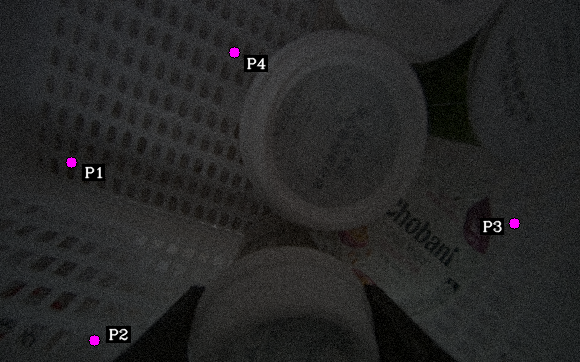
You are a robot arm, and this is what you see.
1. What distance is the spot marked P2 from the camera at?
~9 centimeters.
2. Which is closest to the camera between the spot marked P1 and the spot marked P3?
The spot marked P3.
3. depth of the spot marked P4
~13 centimeters.
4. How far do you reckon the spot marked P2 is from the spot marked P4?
~16 centimeters.
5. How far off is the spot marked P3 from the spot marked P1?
~28 centimeters.
